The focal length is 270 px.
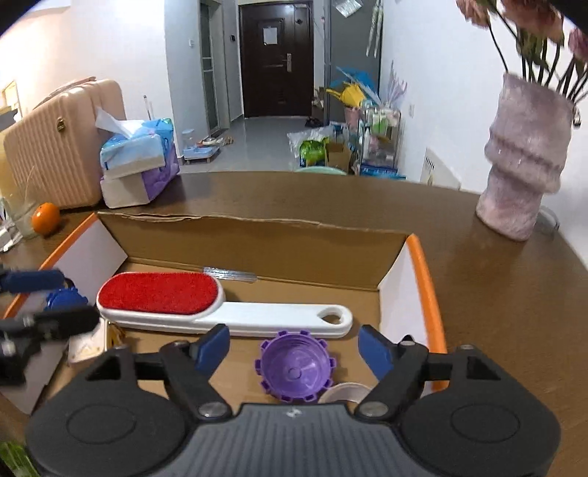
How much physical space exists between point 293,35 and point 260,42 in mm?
524

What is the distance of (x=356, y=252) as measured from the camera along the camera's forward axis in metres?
0.22

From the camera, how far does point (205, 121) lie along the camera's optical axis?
115.17 inches

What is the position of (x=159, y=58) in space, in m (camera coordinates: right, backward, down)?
(-1.240, -1.713, -1.885)

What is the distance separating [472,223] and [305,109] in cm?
432.1

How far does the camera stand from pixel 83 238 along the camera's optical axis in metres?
0.22

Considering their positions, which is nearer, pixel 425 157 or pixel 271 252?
pixel 271 252

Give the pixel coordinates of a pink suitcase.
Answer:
(55,147)

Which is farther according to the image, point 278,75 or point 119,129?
point 278,75

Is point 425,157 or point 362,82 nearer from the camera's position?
point 425,157

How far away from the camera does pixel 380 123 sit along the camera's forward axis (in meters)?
1.50

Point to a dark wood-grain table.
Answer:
(478, 294)

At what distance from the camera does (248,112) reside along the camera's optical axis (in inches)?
157.63

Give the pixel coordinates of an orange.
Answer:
(45, 218)

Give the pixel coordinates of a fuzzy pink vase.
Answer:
(522,173)

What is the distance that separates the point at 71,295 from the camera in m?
0.19

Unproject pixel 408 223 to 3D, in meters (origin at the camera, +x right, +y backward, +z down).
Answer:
(0.151, -0.339, -0.055)

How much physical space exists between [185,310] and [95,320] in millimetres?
80

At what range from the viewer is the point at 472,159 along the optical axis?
0.76 m

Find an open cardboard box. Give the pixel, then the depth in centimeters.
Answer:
(257, 239), 22.9 centimeters

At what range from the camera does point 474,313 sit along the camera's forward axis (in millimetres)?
224

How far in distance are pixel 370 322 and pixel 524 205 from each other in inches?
11.81
